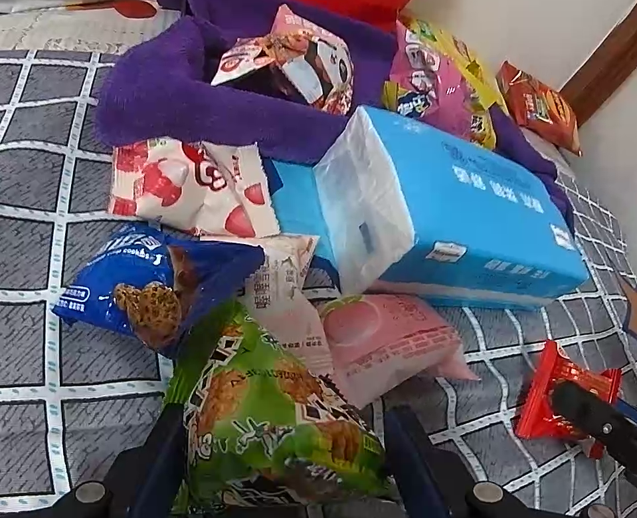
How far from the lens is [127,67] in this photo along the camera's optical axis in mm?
171

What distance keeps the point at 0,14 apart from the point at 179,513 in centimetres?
38.8

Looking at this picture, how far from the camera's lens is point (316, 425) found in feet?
0.310

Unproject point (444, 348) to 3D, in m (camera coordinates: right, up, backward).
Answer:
(0.054, -0.037, -0.164)

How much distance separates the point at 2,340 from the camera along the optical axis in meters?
0.112

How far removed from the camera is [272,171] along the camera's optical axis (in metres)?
0.219

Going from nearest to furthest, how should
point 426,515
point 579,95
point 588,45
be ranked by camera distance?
point 426,515
point 588,45
point 579,95

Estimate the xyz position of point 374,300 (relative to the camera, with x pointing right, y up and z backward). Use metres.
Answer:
(0.024, -0.018, -0.177)

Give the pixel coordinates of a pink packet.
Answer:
[382, 346]

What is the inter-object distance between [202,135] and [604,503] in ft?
1.127

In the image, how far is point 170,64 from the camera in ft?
0.580

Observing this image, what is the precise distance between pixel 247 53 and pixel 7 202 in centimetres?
15.4

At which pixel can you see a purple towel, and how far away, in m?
[189,106], 0.179 m

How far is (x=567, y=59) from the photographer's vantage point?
1.912 ft

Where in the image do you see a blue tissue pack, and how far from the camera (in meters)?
(442, 206), 0.169 meters

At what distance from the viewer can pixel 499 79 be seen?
589mm

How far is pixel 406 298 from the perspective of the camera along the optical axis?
18.4cm

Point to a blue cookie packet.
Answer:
(149, 292)

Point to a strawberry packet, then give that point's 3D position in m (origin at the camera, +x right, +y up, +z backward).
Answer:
(182, 186), at (-0.054, 0.030, -0.156)

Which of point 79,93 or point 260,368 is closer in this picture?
point 260,368

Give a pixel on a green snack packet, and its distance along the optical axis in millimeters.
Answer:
(275,419), 94 millimeters

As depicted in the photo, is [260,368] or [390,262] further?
[390,262]

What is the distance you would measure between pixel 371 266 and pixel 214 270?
7.3cm
